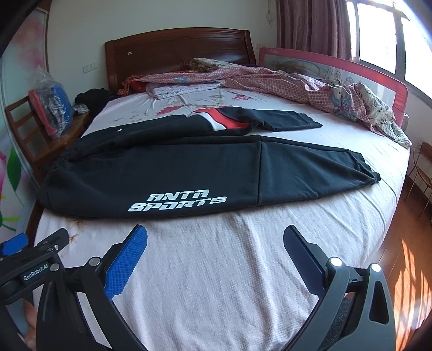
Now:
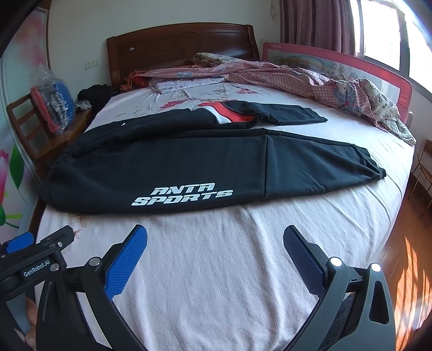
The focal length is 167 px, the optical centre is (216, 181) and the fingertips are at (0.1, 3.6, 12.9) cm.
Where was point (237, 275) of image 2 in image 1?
[231, 279]
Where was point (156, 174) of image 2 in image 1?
[151, 180]
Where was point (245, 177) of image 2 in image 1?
[238, 183]
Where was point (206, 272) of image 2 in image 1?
[200, 276]
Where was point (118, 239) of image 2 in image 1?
[117, 241]
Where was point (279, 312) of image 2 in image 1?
[272, 315]
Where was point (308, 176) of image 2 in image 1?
[301, 182]
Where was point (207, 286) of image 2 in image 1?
[202, 289]
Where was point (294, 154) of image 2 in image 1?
[288, 161]
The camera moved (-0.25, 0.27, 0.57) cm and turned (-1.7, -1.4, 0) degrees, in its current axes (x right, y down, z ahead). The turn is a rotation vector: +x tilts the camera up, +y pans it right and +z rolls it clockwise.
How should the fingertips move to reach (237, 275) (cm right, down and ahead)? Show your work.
Match in image 1: (231, 279)
Lens distortion: too large to triangulate
Depth ≈ 15.8 cm
Right of the camera ≈ 2.3 cm
Down from the camera ≈ 10.1 cm
From the fingertips = (right, down, depth) - fingertips = (2.3, 10.1, 15.8) - (0.1, 3.6, 12.9) = (2.2, 6.5, 2.9) cm
Between the fingers? no
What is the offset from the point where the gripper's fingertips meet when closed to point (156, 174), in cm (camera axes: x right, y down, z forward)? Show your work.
Match in image 1: (151, 180)
Lens distortion: small
With the camera's turn undone = (151, 180) rotated by (1.7, 1.4, 0) degrees = (156, 175)
Disparity in y = 175 - 174 = 1 px, too small to triangulate
Depth ≈ 27.0 cm
Right of the camera ≈ -10.1 cm
Down from the camera ≈ -1.1 cm
From the fingertips = (right, down, depth) - fingertips = (-10.1, -1.1, 27.0) - (0.1, 3.6, 12.9) = (-10.2, -4.7, 14.1) cm
Between the fingers? no
